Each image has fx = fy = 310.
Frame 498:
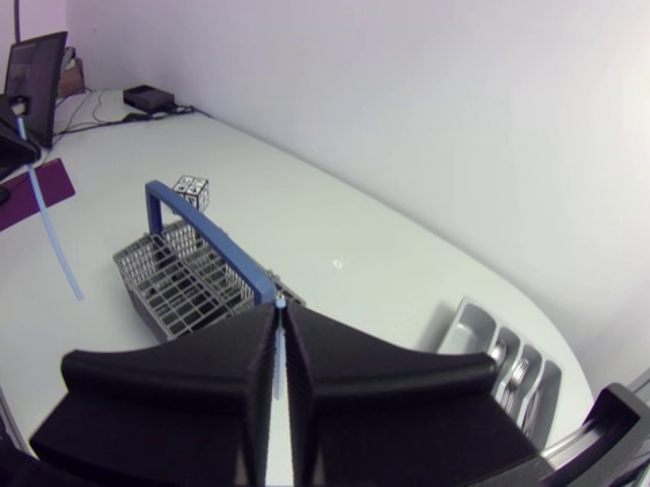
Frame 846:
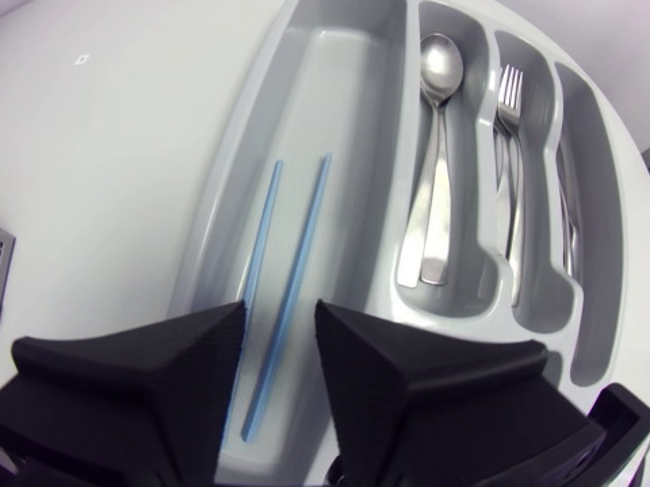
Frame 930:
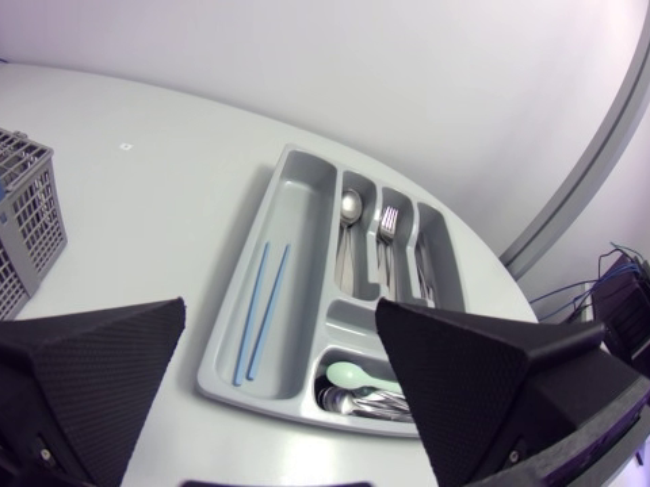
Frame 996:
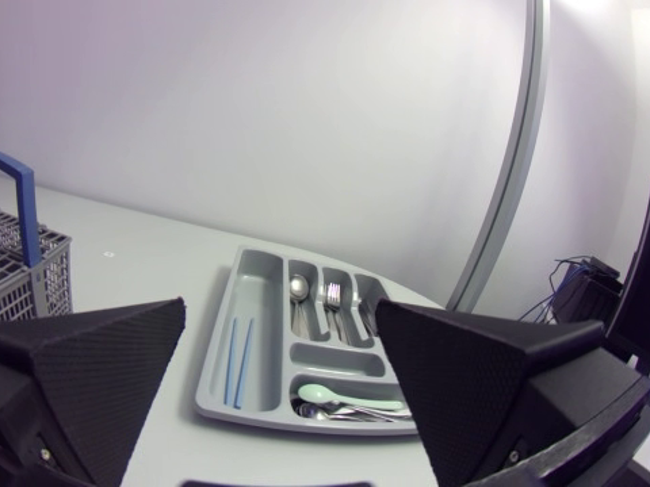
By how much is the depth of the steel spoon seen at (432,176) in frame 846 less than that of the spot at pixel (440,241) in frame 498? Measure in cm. 53.0
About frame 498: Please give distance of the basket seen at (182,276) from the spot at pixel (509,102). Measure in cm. 66.3
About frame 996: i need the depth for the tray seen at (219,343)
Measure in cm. 31.5
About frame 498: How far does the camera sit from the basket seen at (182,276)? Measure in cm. 34.6
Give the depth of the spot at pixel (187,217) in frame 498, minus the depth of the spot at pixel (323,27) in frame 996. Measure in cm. -35.1
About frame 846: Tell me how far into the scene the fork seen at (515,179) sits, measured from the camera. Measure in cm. 20.0
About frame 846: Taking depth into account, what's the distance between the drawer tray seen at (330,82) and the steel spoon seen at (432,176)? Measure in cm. 10.3
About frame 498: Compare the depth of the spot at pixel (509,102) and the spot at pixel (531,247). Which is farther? spot at pixel (531,247)
